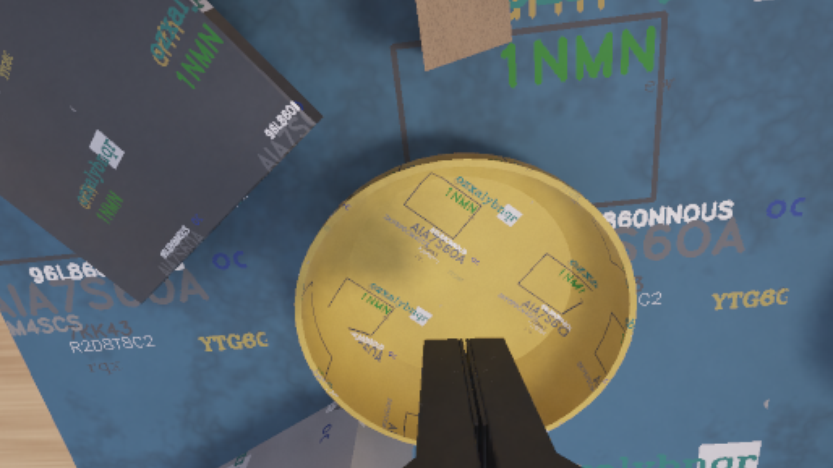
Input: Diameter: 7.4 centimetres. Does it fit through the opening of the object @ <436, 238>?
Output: Yes
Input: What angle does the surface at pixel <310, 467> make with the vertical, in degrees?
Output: 0°
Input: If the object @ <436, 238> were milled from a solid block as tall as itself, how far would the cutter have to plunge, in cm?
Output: 2.6 centimetres
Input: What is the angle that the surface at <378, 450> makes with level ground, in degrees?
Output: 90°
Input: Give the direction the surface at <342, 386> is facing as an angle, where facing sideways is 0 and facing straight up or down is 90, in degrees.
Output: 6°
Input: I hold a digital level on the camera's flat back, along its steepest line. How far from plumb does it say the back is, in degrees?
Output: 66°
